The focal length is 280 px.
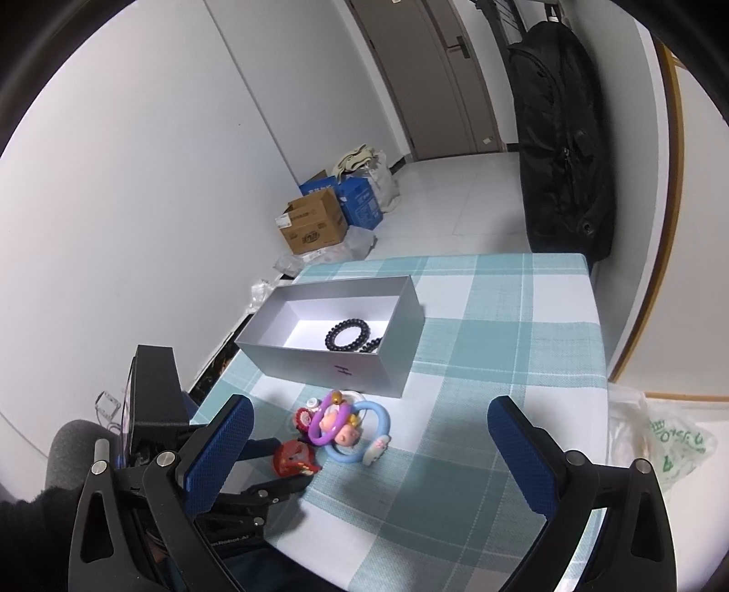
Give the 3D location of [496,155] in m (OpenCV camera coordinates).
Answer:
(1.035, -1.337, 1.896)

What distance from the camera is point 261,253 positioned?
1234 millimetres

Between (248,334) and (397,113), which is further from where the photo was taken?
(397,113)

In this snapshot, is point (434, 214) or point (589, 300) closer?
point (589, 300)

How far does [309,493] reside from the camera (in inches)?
7.80

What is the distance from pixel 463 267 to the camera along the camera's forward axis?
13.59 inches

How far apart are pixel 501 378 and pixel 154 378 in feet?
0.85

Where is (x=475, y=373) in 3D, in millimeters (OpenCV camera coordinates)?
(91, 50, 232)

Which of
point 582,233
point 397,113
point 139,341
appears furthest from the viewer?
point 397,113

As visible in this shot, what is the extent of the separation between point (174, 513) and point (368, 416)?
0.21 m

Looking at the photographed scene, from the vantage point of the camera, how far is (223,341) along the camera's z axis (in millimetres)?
1105

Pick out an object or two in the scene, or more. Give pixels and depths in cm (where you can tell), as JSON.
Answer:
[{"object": "plastic bag", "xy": [661, 442]}, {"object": "silver box", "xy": [319, 360], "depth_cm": 23.9}, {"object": "black bag", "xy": [565, 136], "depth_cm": 25.8}]

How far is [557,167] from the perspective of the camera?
0.995ft

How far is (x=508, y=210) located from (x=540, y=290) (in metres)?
1.20

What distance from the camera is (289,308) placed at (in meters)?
0.37

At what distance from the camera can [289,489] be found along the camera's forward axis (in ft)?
0.61

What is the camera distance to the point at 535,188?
37.1 centimetres

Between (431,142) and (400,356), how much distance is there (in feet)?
8.38
